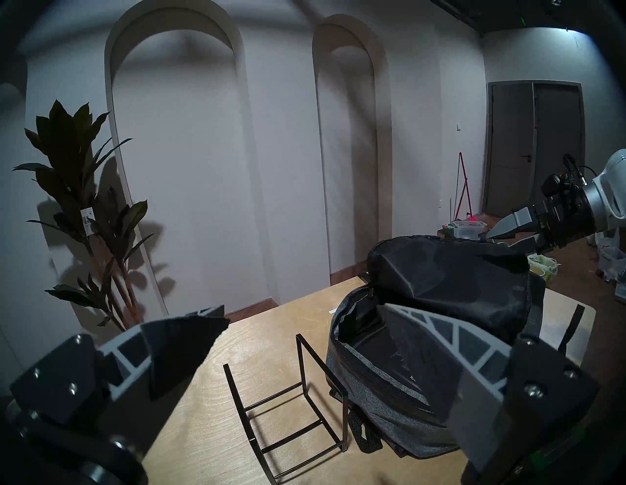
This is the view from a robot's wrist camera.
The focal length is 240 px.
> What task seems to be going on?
Handling an open backpack
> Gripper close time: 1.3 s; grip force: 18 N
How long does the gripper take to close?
The gripper takes 1.3 s to close.
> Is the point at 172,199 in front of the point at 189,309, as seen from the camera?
yes
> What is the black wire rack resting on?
A light wooden table
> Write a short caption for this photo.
A robot gripper hovers over a wooden table in a dim room with arched wall niches.
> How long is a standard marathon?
A standard marathon is about 42.2 kilometres long.
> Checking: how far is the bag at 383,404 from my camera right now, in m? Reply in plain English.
From the look of it, the bag at 383,404 is 0.27 meters from the camera.
